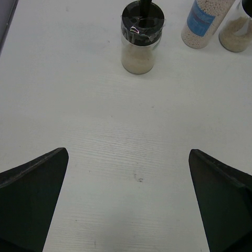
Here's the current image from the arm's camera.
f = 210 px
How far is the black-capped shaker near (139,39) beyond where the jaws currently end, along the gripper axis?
0.200 m ahead.
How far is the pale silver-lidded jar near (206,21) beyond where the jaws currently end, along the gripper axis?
0.271 m ahead.
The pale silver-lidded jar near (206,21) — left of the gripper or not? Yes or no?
No
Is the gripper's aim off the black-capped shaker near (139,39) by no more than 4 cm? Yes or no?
Yes
